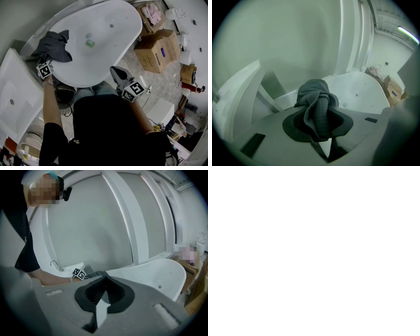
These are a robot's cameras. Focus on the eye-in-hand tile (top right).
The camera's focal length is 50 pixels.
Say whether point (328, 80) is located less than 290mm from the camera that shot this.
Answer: Nope.
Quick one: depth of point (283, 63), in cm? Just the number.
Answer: 33.6
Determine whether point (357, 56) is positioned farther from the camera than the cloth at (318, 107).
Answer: Yep.
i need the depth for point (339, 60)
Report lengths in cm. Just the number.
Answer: 67.1
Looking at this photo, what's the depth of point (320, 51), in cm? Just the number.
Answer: 46.4
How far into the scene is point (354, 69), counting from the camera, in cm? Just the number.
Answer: 112.5
